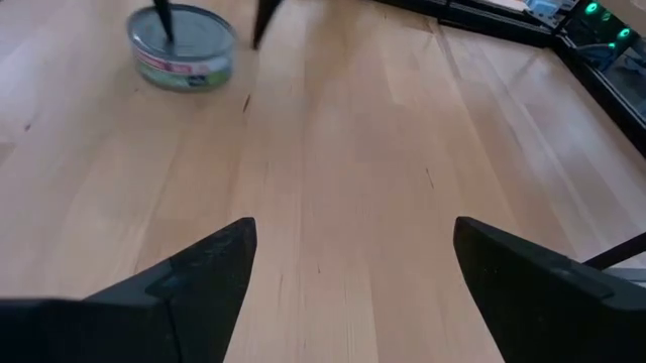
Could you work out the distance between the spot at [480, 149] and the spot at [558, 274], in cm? 29.0 cm
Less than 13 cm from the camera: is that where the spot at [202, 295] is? yes
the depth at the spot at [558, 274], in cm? 6.7 cm
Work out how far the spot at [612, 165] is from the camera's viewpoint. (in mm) 373 mm
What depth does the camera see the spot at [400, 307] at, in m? 0.207 m
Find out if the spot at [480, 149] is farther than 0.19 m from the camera yes
